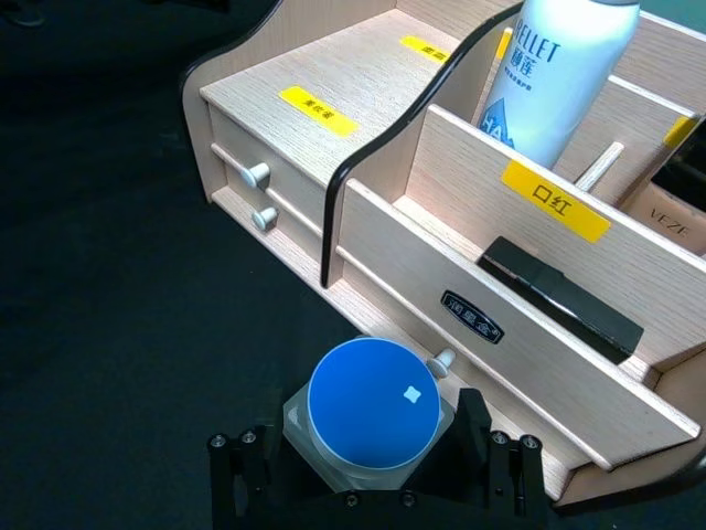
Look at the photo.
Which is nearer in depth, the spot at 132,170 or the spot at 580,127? The spot at 580,127.
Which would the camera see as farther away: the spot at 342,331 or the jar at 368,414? The spot at 342,331.
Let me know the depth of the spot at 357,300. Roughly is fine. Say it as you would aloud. Two hundred fifty-seven millimetres.
